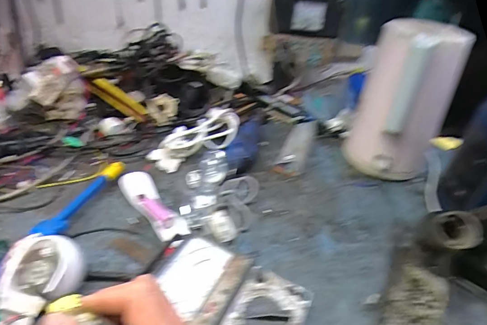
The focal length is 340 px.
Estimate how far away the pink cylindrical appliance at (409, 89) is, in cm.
59.0
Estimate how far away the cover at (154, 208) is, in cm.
51.5
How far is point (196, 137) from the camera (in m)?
0.62
